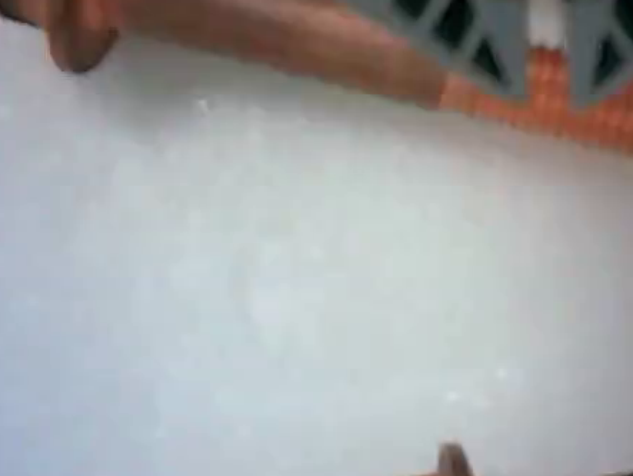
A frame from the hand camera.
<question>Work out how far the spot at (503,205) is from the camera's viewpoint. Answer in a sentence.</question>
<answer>The distance between the lens and the spot at (503,205) is 15.0 centimetres.</answer>
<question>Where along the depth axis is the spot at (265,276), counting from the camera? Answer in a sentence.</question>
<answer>The depth of the spot at (265,276) is 15.8 centimetres.</answer>
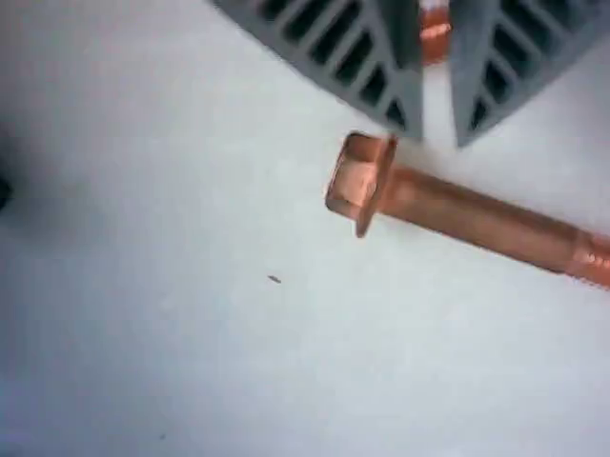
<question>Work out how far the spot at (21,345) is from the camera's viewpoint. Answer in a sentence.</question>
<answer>The distance between the lens and the spot at (21,345) is 15.1 centimetres.</answer>
